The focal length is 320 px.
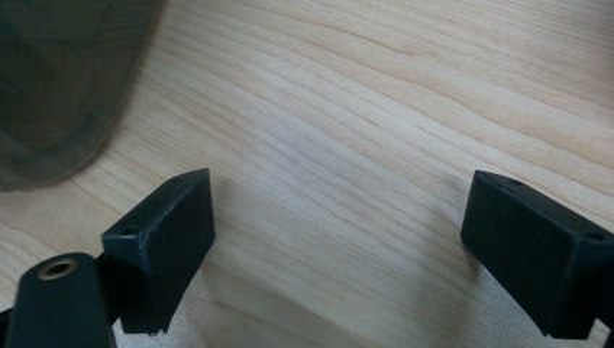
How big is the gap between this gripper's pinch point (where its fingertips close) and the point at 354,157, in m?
0.01

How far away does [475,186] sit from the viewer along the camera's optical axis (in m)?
0.08

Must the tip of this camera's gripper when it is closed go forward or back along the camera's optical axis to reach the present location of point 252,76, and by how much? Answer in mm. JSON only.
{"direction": "forward", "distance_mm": 21}

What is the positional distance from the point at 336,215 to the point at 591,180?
0.09 meters

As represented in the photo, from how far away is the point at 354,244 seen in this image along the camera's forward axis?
0.10 meters

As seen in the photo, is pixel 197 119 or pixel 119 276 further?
pixel 197 119

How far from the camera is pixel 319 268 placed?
0.316ft

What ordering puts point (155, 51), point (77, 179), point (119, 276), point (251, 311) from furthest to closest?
point (155, 51), point (77, 179), point (251, 311), point (119, 276)

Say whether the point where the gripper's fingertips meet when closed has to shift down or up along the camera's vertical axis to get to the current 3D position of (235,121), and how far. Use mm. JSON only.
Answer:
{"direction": "up", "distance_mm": 27}

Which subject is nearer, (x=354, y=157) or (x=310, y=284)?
(x=310, y=284)

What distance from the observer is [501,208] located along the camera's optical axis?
0.07 metres

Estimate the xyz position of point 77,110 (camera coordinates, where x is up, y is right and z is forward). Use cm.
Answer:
(2.5, -9.0, 12.2)

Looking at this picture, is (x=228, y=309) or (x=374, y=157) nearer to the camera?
(x=228, y=309)

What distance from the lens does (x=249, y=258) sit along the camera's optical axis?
0.321 ft

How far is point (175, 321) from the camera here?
0.09 meters

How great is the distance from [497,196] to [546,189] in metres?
0.05

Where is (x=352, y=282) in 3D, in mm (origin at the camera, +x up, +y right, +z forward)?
(-33, 14, 94)

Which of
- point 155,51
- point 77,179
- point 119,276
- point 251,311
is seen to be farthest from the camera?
point 155,51

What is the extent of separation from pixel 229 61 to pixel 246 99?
0.076 feet

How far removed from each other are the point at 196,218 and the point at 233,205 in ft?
0.09

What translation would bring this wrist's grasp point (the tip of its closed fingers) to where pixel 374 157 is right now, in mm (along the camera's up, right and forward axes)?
(12, 16, 2)

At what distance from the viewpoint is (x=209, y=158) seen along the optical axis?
0.12m

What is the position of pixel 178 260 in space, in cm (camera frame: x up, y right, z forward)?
(-2.0, -2.9, 7.1)

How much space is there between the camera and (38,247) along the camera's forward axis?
10.0 centimetres

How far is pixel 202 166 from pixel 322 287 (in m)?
0.06

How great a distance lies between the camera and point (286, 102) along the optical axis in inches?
4.98
